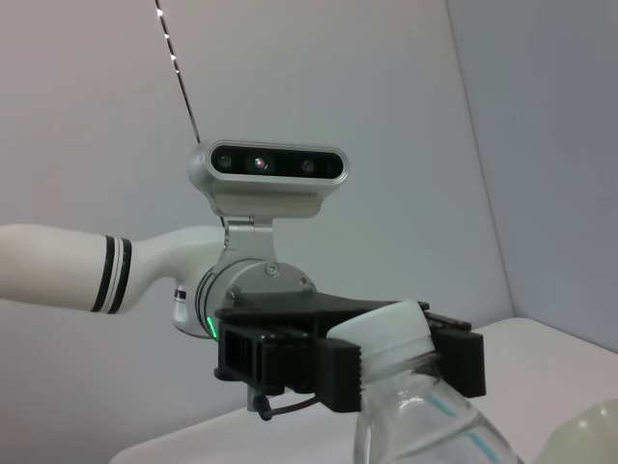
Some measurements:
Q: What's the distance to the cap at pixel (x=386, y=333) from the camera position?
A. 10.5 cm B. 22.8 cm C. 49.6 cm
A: B
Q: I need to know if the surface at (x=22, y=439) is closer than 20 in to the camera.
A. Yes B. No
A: B
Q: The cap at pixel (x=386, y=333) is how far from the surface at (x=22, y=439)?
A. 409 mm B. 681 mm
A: B
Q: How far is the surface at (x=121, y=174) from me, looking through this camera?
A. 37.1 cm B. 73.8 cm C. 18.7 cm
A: B
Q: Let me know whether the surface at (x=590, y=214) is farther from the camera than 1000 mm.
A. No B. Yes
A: A
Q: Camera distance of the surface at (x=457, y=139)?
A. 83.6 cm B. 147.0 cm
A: A
